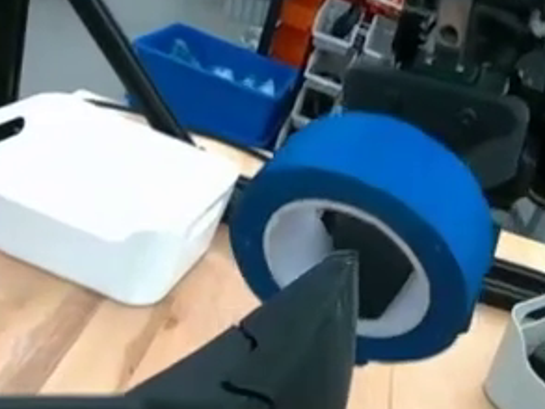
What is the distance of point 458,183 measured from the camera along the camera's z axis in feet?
0.43

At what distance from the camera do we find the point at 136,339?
477 mm

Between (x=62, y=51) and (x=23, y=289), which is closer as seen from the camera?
(x=23, y=289)

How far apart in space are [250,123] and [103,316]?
5.847 feet

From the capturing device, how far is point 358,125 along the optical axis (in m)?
0.14

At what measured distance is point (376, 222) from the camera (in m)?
0.13

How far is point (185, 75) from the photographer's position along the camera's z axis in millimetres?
2210

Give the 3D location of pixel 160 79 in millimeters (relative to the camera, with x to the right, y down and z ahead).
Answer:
(-388, -455, 2265)

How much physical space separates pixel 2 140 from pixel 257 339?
0.54 meters

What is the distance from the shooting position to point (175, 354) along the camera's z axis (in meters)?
0.47

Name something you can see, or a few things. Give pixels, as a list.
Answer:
- blue roll [354, 233]

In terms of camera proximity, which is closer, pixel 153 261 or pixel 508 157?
pixel 508 157

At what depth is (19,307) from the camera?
0.48m

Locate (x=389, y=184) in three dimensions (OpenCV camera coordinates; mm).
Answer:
(25, -4, 126)

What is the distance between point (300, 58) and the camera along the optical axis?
260.1 cm

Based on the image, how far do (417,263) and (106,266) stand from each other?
1.245ft

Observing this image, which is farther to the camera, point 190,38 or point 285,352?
point 190,38

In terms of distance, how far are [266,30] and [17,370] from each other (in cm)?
235.9
